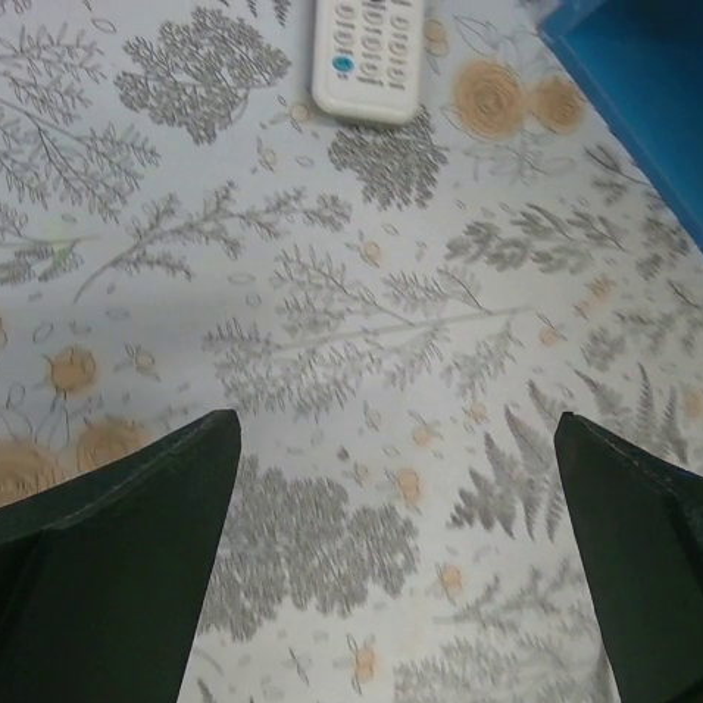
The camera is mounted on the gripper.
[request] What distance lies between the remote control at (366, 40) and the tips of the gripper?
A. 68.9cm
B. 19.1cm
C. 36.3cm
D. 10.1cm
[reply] B. 19.1cm
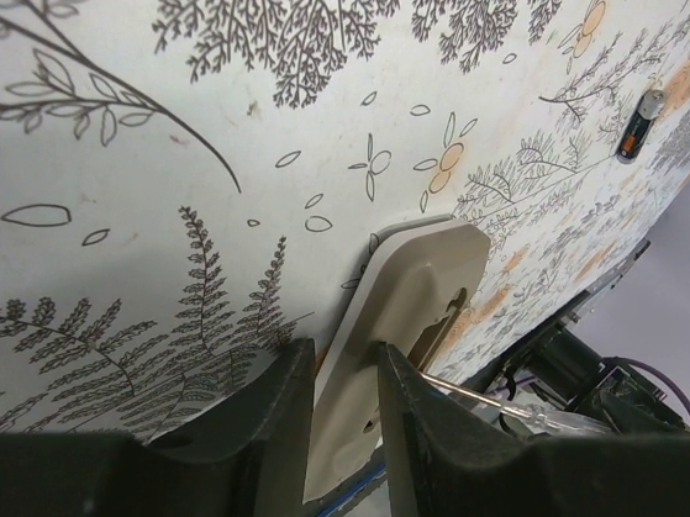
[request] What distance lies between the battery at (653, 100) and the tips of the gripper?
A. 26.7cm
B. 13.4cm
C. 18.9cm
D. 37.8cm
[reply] C. 18.9cm
